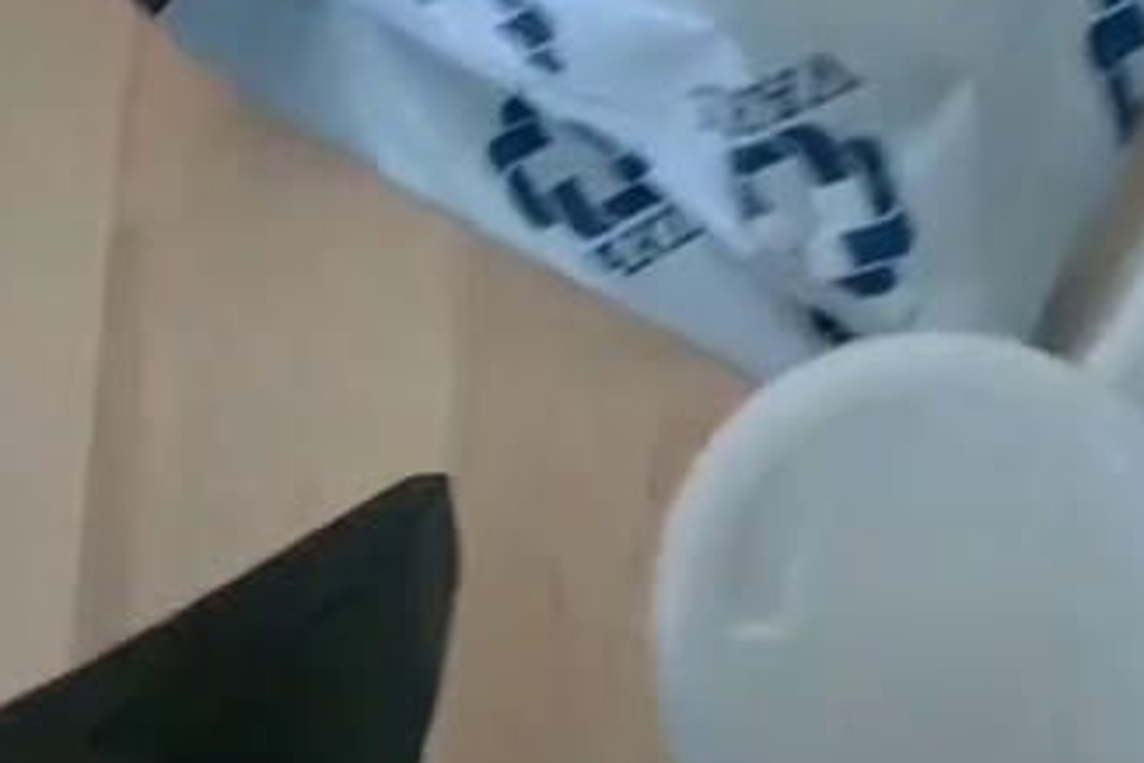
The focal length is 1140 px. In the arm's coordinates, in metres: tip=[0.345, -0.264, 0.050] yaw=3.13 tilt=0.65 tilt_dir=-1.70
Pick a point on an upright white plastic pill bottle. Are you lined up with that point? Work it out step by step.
Upright white plastic pill bottle: pixel (946, 631)
Going straight down, the gripper lands at: (772, 526)
Gap right in the image ≈ 0.005 m
Gap up in the image ≈ -0.011 m
Image right, in the arm's axes = (cos(yaw), sin(yaw)) = (cos(3.13), sin(3.13)) = (-1.000, 0.012)
Image up, in the arm's axes = (-sin(yaw), cos(yaw)) = (-0.012, -1.000)
Move = gap right * image right + gap up * image up = 0.005 * (-1.000, 0.012) + (-0.011) * (-0.012, -1.000) = (-0.005, 0.011) m
Target = tip + move = (0.345, -0.264) + (-0.005, 0.011) = (0.340, -0.253) m
Length of the move = sqrt((-0.005)^2 + 0.011^2) = 0.012 m
Lined up (within 0.02 m)? 0.012 < 0.02, so yes
